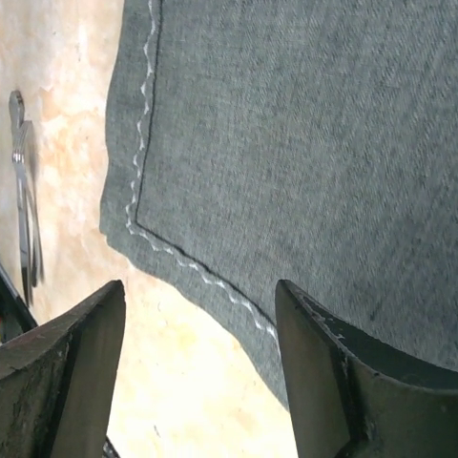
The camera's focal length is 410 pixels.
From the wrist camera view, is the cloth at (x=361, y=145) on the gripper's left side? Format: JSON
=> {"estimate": false}
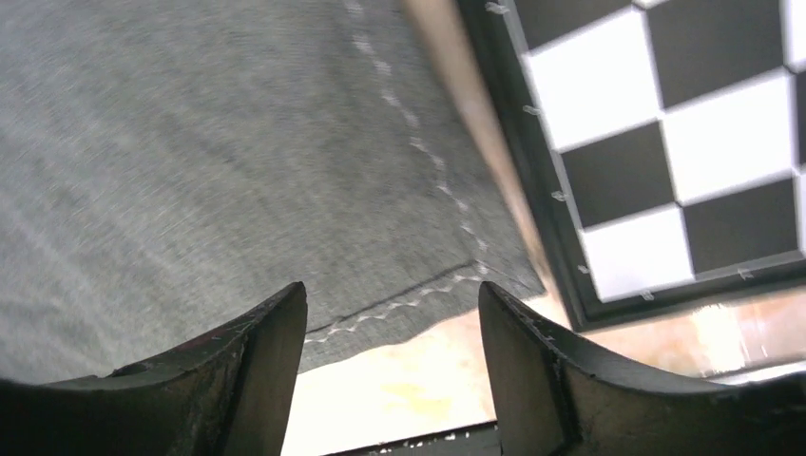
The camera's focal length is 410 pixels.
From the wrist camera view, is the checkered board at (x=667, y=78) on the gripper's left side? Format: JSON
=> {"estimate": false}
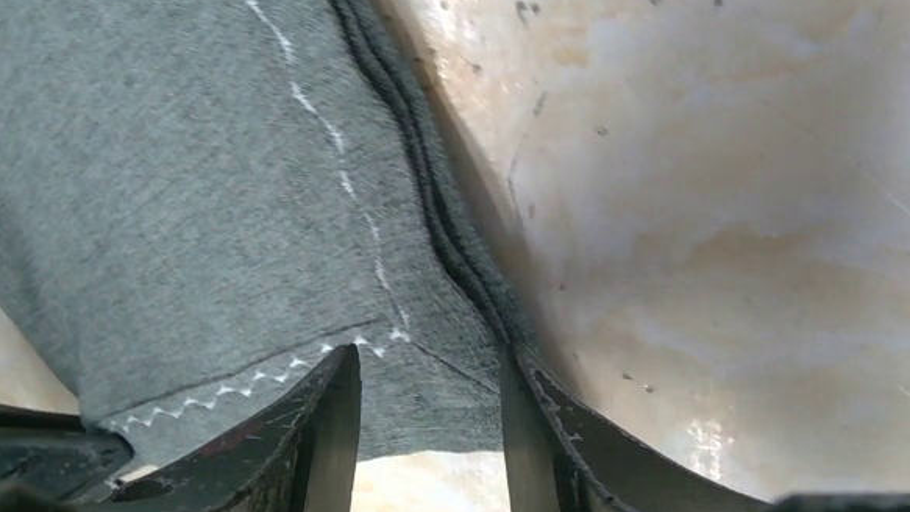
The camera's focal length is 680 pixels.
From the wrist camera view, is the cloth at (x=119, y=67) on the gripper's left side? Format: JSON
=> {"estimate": true}
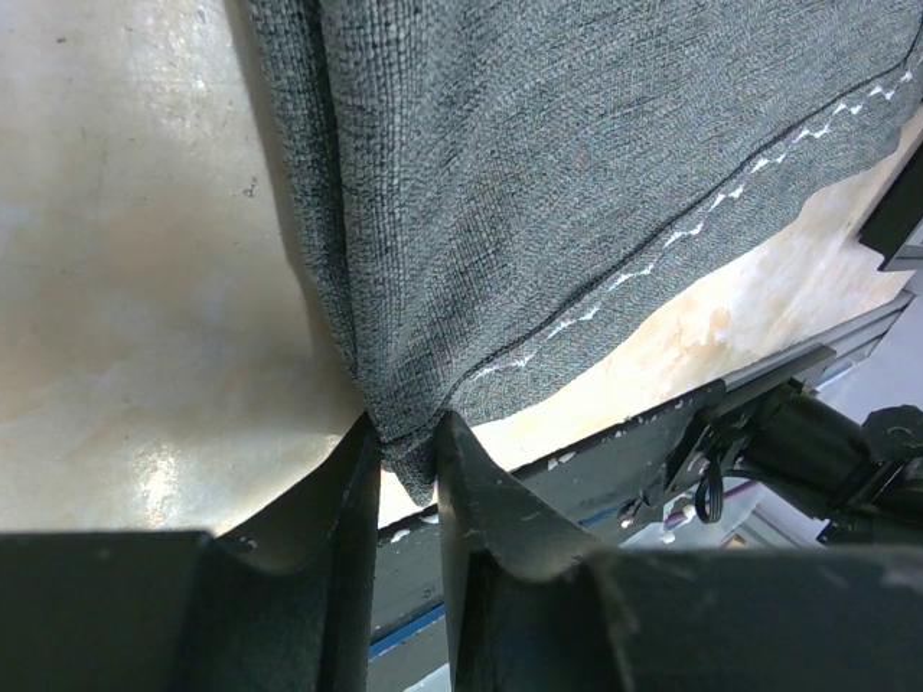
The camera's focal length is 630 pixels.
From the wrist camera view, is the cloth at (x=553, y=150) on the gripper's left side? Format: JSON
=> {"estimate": false}
